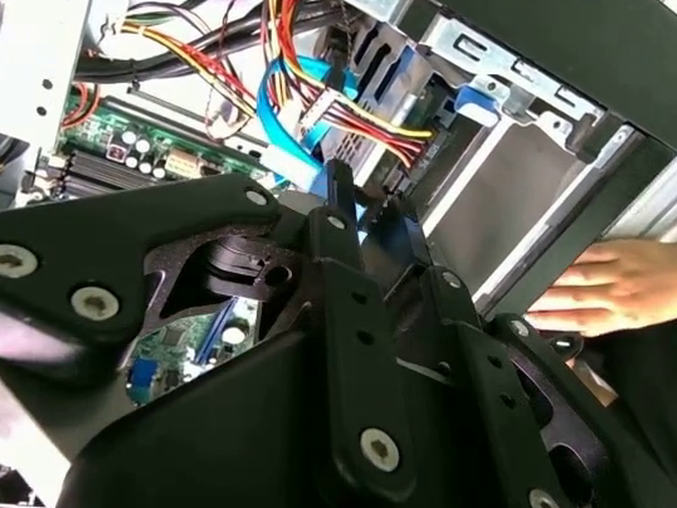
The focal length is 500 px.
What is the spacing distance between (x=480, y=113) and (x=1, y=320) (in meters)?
0.171

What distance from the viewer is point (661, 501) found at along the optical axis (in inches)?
3.35

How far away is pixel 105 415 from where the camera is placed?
6.7 centimetres

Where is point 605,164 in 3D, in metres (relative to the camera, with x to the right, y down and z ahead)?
(0.111, -0.037, 0.205)

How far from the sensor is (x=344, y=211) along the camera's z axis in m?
0.135

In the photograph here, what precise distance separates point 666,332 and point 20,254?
0.729 meters

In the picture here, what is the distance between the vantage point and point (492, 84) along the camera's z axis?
0.187m

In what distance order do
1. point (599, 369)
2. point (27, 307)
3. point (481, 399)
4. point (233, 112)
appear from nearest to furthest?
point (27, 307) → point (481, 399) → point (233, 112) → point (599, 369)

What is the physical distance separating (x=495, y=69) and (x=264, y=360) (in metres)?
0.141

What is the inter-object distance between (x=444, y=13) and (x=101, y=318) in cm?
14.3

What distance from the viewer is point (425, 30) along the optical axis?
161mm

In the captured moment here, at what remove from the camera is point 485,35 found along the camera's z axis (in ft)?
0.539

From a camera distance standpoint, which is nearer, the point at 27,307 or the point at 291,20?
the point at 27,307

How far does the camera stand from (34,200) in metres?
0.339

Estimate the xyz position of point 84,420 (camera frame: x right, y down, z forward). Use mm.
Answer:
(-33, 22, 65)

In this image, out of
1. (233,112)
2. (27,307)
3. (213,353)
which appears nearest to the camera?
(27,307)

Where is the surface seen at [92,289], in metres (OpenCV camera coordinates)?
(-0.034, 0.005, 0.069)

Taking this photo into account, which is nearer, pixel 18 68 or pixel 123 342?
pixel 123 342

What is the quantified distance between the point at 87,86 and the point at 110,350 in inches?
11.02

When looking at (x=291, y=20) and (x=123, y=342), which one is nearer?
(x=123, y=342)

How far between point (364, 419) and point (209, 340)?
39.9 centimetres

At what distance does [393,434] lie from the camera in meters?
0.069

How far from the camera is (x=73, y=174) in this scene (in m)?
0.327
